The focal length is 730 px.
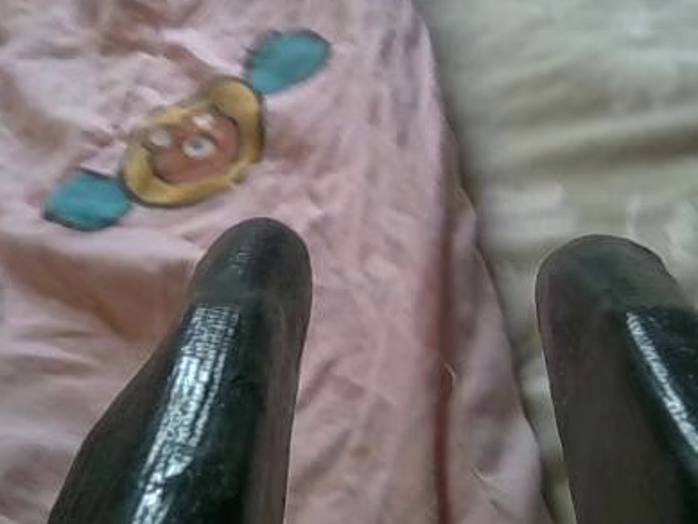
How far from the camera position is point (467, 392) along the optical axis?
8.20 inches

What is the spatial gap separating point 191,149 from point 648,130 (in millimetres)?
191

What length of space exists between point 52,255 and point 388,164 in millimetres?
141

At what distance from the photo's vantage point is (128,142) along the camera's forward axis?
13.24 inches

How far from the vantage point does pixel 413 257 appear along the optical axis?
0.231 meters

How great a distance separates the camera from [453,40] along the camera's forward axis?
346mm

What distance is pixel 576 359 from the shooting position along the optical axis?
0.087m

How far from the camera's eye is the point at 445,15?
362mm

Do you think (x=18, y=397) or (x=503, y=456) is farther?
(x=18, y=397)

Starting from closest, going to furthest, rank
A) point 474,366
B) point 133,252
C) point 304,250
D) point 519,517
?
1. point 304,250
2. point 519,517
3. point 474,366
4. point 133,252

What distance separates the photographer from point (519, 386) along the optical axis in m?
0.226

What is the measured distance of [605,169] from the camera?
0.268 meters

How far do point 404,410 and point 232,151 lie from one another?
151 millimetres

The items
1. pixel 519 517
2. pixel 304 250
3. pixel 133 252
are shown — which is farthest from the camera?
pixel 133 252

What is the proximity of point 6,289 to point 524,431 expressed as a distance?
0.209m

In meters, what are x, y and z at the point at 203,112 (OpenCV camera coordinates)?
(-0.066, -0.068, 0.328)

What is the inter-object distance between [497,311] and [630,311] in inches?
6.48

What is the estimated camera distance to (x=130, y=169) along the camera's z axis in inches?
12.76

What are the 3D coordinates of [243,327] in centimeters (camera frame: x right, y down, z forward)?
(-1.0, 0.6, 7.1)

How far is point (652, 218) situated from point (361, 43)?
0.138 metres

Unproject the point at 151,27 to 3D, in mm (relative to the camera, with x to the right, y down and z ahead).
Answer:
(-107, -127, 390)

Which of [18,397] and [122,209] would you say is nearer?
[18,397]
